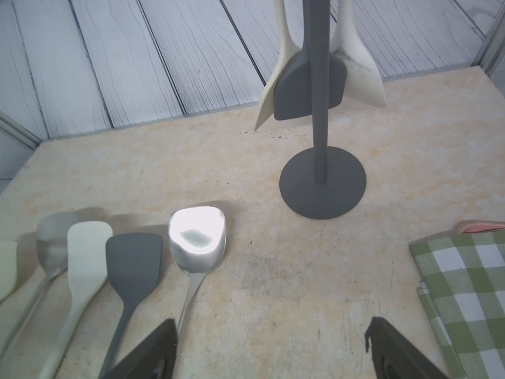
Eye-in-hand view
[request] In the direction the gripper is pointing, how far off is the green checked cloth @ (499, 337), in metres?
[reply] About 0.066 metres.
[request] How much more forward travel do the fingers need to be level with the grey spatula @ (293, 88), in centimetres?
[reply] Something like 19.2 centimetres.
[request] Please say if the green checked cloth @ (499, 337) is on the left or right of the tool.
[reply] Going by the photo, right.
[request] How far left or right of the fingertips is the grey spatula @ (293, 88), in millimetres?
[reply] Should be 17 millimetres right.
